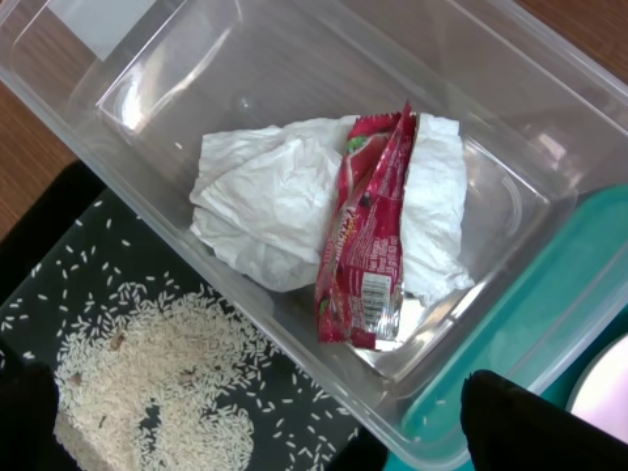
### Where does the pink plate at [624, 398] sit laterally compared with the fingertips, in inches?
Right 8.7 inches

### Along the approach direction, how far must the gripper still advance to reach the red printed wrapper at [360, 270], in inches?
~5.4 inches

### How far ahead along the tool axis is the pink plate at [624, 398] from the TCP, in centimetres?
~11.7 centimetres

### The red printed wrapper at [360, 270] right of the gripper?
Yes

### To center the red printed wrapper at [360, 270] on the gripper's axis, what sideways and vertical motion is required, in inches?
Right 2.2 inches, then down 2.0 inches

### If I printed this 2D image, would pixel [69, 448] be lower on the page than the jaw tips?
Yes

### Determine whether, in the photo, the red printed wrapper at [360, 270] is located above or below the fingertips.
Above

